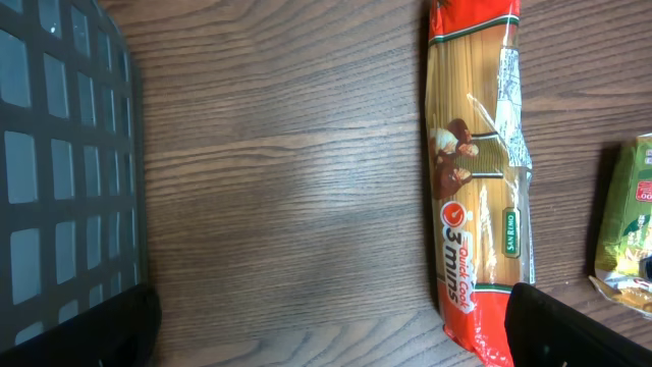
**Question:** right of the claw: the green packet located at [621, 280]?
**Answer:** yes

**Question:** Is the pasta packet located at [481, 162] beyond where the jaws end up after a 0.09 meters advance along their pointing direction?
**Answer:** yes

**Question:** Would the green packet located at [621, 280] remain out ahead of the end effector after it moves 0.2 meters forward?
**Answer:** no

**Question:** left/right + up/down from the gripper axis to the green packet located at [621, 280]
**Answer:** right by 0.24 meters, down by 0.11 meters

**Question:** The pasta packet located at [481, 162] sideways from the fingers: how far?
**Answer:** right by 0.10 meters

